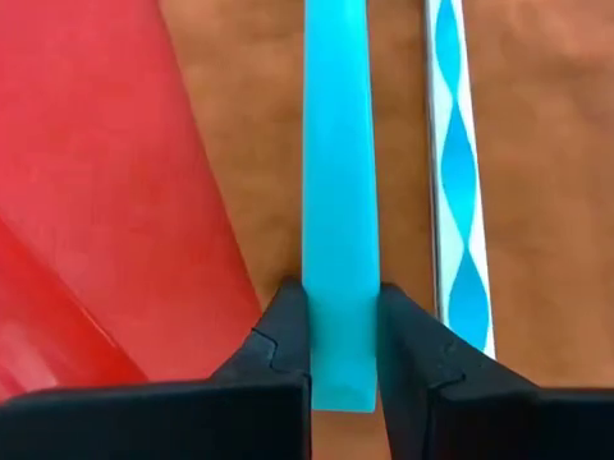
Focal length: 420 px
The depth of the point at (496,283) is 11.1 cm.
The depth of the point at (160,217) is 10.6 cm.
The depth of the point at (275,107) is 10.0 cm.
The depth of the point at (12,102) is 9.9 cm.
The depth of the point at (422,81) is 10.0 cm.
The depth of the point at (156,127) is 10.2 cm.
